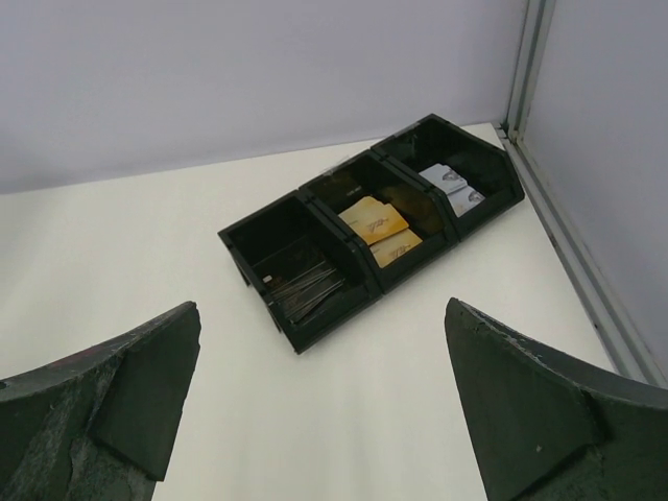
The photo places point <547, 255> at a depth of 510 mm.
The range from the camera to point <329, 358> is 463 mm.
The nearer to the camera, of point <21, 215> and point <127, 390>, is point <127, 390>.
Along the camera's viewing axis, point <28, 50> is 616 mm out.
